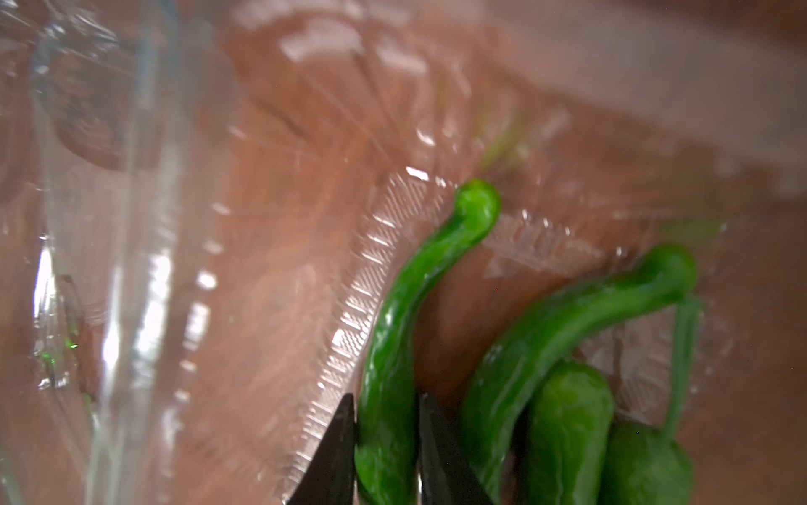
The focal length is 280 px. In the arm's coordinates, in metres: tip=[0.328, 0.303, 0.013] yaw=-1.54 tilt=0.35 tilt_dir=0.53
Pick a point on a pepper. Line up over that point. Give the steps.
Pepper: pixel (388, 411)
Spot straight below the gripper: (395, 411)
Error right in the image ≈ -0.001 m
Error up in the image ≈ 0.010 m
Image right, in the arm's axes = (cos(yaw), sin(yaw)) = (cos(-1.54), sin(-1.54)) = (0.031, -1.000)
Image up, in the arm's axes = (-sin(yaw), cos(yaw)) = (1.000, 0.031)
Move = error right * image right + error up * image up = -0.001 * (0.031, -1.000) + 0.010 * (1.000, 0.031) = (0.010, 0.001) m
Goal = tip + move = (0.328, 0.303) + (0.010, 0.001) = (0.338, 0.304) m
Length of the move = sqrt(0.010^2 + 0.001^2) = 0.010 m
Lined up before moving (within 0.02 m)? 0.010 < 0.02, so yes
